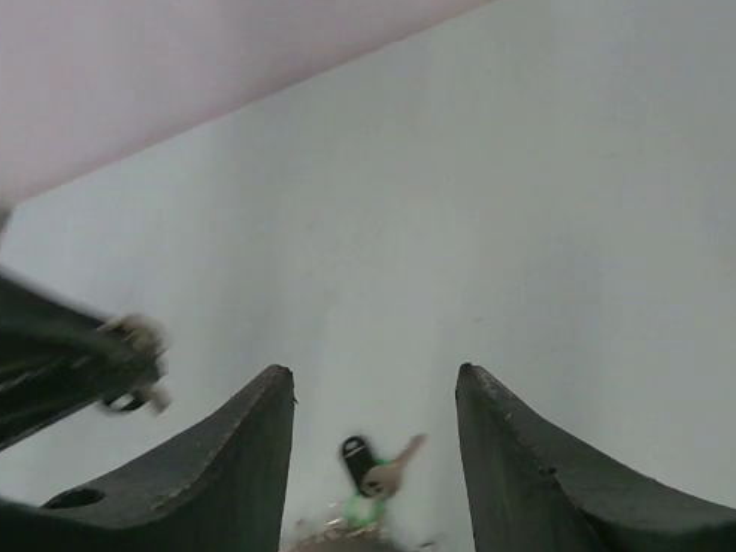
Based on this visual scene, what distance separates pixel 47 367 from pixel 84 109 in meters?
0.624

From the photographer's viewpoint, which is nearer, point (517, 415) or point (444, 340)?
point (517, 415)

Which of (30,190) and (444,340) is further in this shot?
(30,190)

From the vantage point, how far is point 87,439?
0.604 meters

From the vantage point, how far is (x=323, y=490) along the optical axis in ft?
1.468

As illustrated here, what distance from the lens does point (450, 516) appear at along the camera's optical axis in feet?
1.288

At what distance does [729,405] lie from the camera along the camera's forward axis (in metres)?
0.344

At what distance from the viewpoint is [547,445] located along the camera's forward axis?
0.094 meters

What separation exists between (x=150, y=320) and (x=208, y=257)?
8.5 cm

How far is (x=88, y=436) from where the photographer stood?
0.604 meters

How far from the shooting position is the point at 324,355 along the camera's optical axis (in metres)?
0.505

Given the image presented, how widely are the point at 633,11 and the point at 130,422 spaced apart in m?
0.554

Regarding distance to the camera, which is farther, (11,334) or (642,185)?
(642,185)

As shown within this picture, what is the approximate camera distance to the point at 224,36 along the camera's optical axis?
671mm

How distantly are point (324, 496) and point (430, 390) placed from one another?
10.5cm

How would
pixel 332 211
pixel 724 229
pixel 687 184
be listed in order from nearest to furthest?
1. pixel 724 229
2. pixel 687 184
3. pixel 332 211

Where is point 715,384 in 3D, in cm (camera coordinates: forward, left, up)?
(35.2, -19.5, -6.1)

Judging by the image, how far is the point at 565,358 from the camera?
40.5cm

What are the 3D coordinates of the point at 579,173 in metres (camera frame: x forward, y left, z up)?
(0.466, -0.154, 0.074)

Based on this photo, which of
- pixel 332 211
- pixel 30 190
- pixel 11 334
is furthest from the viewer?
pixel 30 190

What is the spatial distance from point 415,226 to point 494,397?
1.345 ft

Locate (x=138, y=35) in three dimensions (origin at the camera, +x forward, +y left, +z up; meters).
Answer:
(0.676, 0.237, 0.248)

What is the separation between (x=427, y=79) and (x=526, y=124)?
127 millimetres
